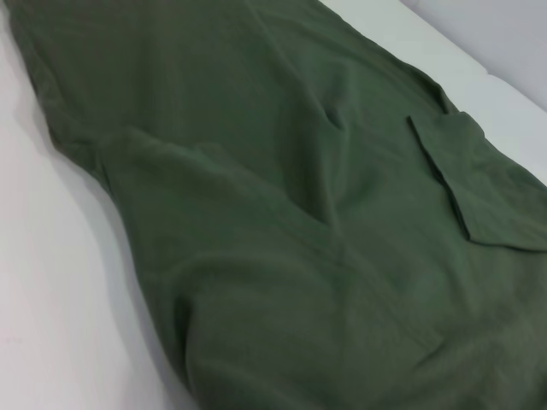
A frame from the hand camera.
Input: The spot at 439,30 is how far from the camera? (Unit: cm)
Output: 93.8 centimetres.
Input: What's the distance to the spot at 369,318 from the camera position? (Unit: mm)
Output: 291 millimetres.
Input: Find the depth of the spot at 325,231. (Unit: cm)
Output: 33.3 centimetres.
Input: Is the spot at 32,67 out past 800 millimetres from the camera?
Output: No.
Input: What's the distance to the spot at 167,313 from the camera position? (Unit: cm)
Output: 24.0 centimetres.
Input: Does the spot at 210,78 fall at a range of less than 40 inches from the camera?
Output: Yes.
